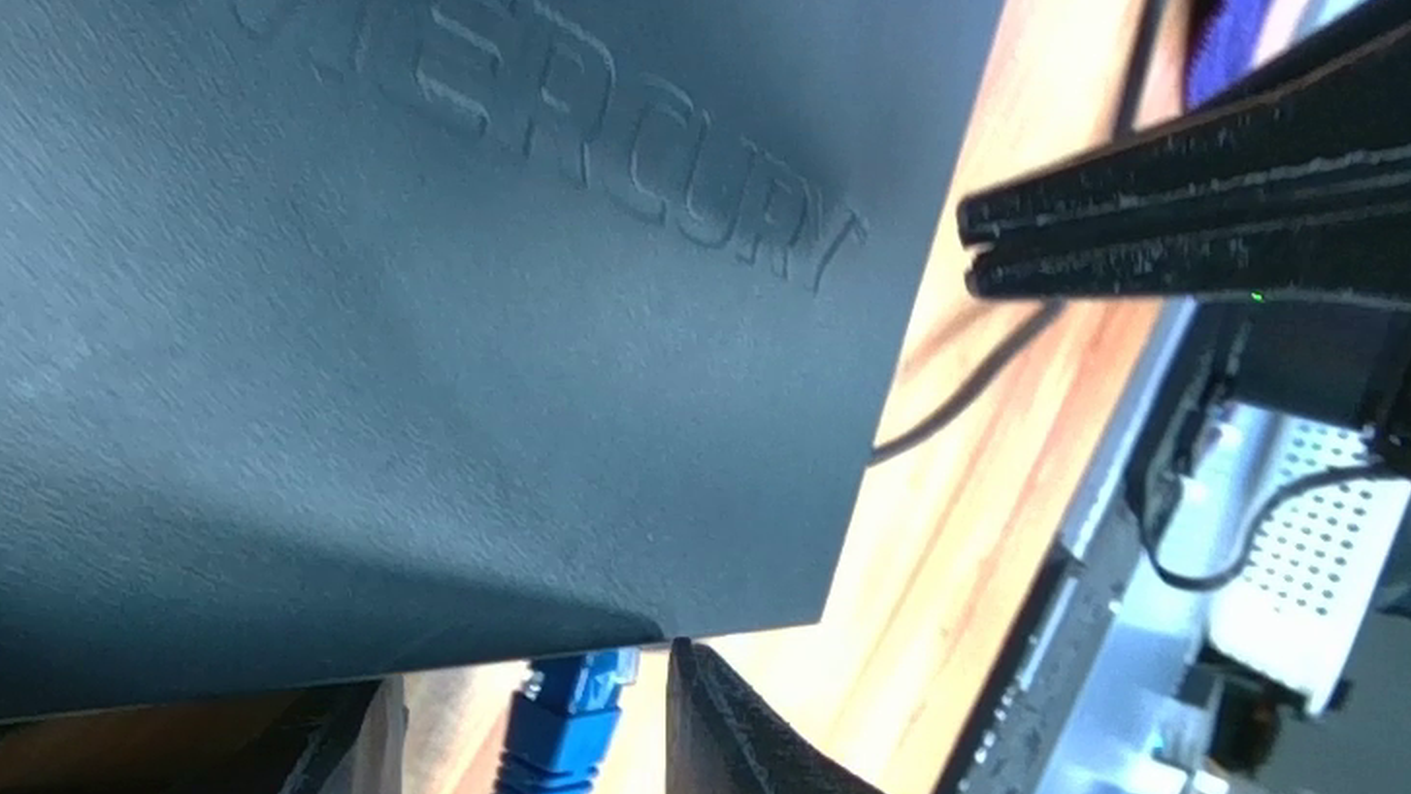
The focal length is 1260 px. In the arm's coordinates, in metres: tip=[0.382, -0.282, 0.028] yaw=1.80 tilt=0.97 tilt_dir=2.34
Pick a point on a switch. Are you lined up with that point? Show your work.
Switch: at (150, 303)
Where the gripper would land if lowered straight down: (529, 677)
Gap right in the picture: about -0.053 m
Gap up in the picture: about 0.059 m
Picture right, in the arm's axes = (cos(yaw), sin(yaw)) = (cos(1.80), sin(1.80)) = (-0.227, 0.974)
Picture up, in the arm's axes = (-sin(yaw), cos(yaw)) = (-0.974, -0.227)
Move = gap right * picture right + gap up * picture up = -0.053 * (-0.227, 0.974) + 0.059 * (-0.974, -0.227) = (-0.045, -0.065) m
Goal = tip + move = (0.382, -0.282) + (-0.045, -0.065) = (0.337, -0.347) m
Length of the move = sqrt((-0.045)^2 + (-0.065)^2) = 0.079 m
Lined up (within 0.02 m)? 0.079 >= 0.02, so no
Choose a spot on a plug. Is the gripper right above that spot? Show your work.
Plug: at (554, 752)
Where the gripper would land if lowered straight down: (529, 677)
Gap right in the picture: about 0.004 m
Gap up in the picture: about -0.012 m
Picture right, in the arm's axes = (cos(yaw), sin(yaw)) = (cos(1.80), sin(1.80)) = (-0.227, 0.974)
Picture up, in the arm's axes = (-sin(yaw), cos(yaw)) = (-0.974, -0.227)
Move = gap right * picture right + gap up * picture up = 0.004 * (-0.227, 0.974) + (-0.012) * (-0.974, -0.227) = (0.011, 0.007) m
Goal = tip + move = (0.382, -0.282) + (0.011, 0.007) = (0.393, -0.275) m
Length of the move = sqrt(0.011^2 + 0.007^2) = 0.013 m
Lined up (within 0.02 m)? 0.013 < 0.02, so yes
